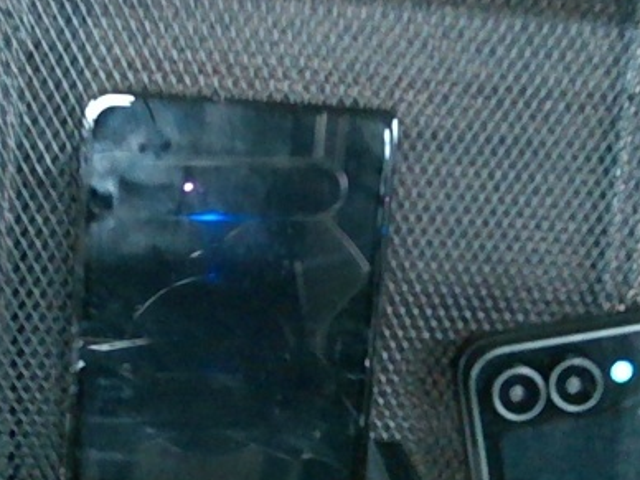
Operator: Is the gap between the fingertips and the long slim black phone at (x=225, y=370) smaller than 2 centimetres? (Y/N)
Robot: N
